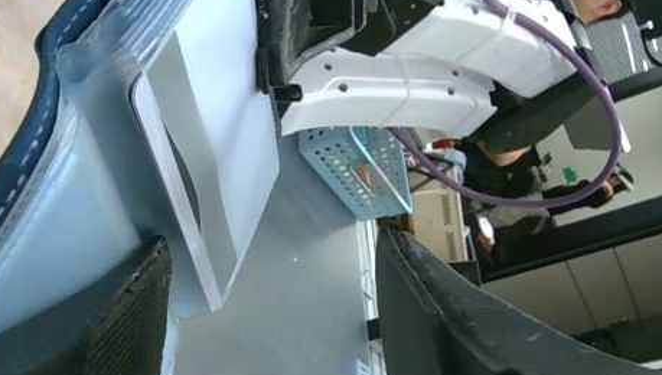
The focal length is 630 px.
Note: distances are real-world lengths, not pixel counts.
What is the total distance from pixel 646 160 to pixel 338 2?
452.6cm

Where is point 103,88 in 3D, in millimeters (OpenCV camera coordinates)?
(-40, -17, 105)

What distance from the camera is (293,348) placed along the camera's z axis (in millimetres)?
654

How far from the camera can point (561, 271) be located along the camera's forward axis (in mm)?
4224

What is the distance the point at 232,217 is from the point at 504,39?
329mm

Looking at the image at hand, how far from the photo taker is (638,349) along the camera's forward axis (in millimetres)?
4033

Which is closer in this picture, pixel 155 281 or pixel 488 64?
pixel 155 281

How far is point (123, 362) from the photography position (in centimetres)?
9.3

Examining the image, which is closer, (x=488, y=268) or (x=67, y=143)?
(x=67, y=143)

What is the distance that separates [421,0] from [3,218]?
1.037ft

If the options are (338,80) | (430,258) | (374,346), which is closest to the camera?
(430,258)

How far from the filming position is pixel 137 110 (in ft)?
0.36

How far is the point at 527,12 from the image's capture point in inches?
18.12

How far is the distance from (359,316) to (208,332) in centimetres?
35.7

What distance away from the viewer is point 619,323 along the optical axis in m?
4.22

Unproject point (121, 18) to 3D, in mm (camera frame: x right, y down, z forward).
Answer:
(-38, -31, 109)

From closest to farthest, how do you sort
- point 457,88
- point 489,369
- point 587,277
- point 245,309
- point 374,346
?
point 489,369 → point 457,88 → point 245,309 → point 374,346 → point 587,277

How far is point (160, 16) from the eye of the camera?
0.12m

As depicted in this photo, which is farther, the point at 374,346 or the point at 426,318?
the point at 374,346

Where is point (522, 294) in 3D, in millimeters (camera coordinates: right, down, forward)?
(1271, 715, 4301)

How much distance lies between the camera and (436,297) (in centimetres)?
10.3

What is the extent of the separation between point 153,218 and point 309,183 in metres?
0.72
